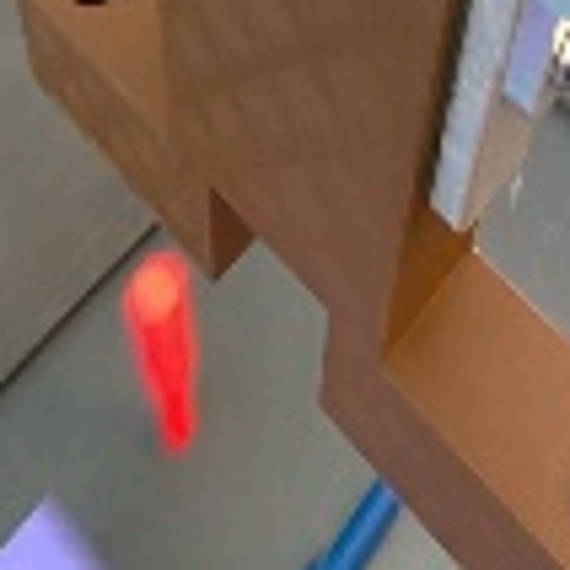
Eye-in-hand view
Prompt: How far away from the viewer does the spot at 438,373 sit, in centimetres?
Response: 17.1 centimetres

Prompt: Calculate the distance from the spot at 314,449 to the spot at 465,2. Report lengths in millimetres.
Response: 328 millimetres

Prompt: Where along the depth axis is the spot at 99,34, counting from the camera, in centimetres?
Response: 20.5 centimetres

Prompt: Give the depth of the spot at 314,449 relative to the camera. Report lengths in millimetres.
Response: 432 millimetres

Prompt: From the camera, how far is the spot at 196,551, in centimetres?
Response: 40.9 centimetres

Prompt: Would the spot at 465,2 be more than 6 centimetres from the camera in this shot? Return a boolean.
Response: true

